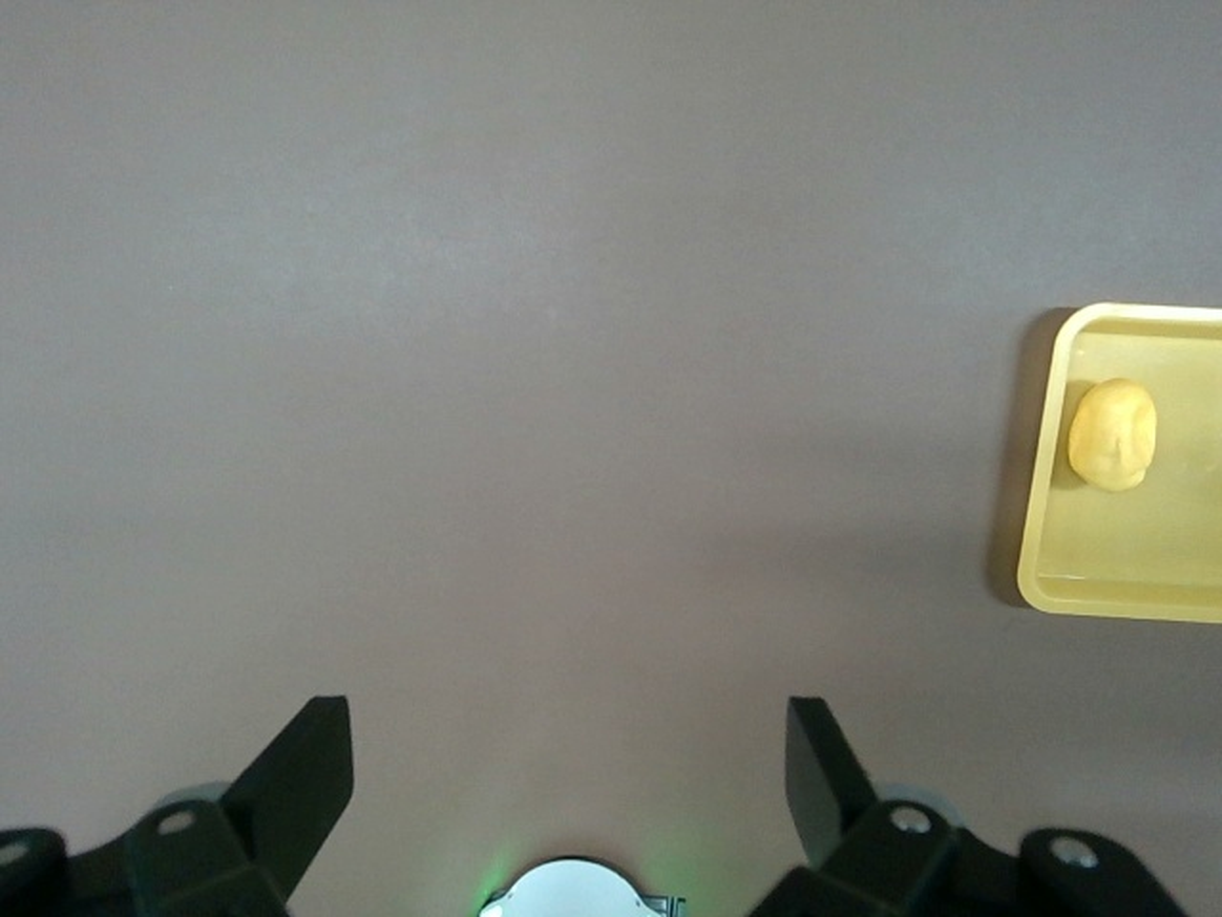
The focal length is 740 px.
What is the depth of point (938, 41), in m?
0.568
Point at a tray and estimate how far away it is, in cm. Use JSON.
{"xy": [1135, 553], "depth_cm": 62.7}
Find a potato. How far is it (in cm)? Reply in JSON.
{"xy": [1114, 425], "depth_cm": 57.6}
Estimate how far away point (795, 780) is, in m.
0.145
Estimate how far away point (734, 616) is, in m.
0.654
